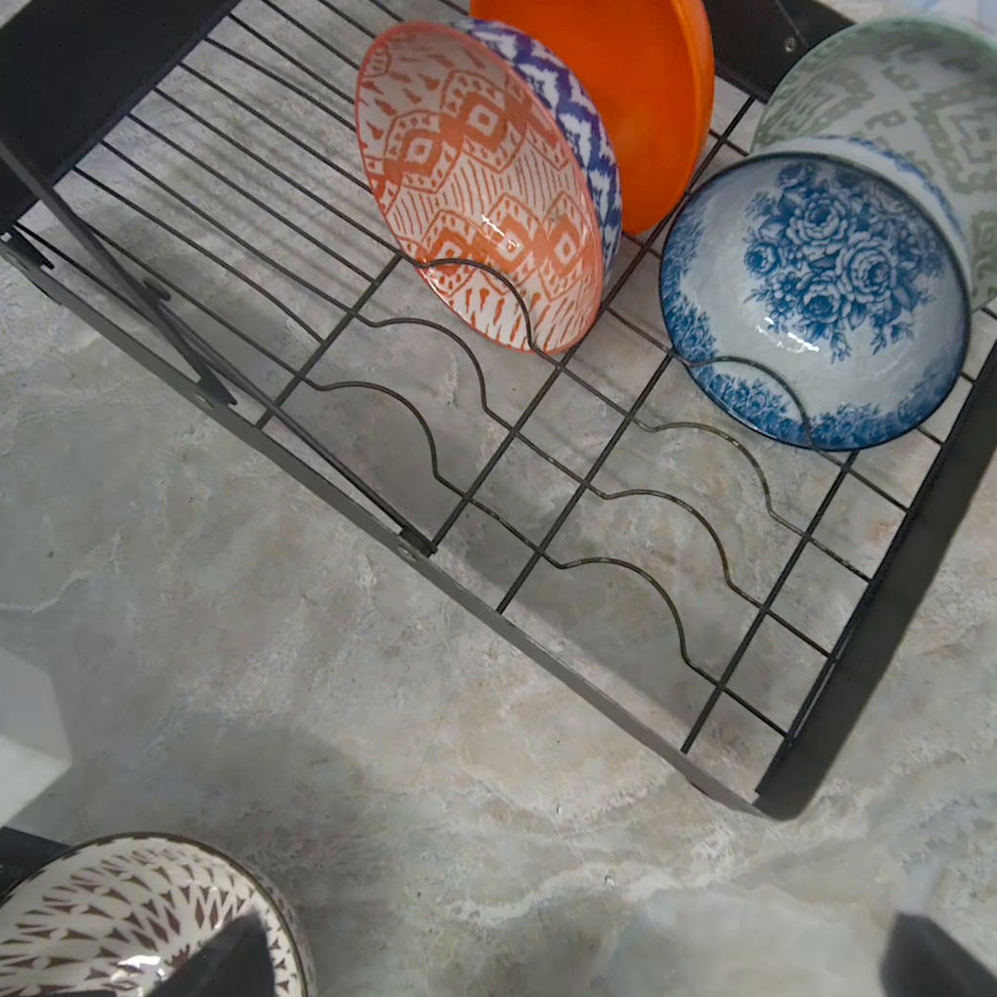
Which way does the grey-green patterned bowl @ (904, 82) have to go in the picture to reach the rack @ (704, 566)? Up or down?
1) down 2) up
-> 1
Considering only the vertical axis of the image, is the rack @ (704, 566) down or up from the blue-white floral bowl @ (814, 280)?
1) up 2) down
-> 2
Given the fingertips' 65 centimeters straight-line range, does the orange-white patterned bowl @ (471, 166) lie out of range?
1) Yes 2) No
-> 2
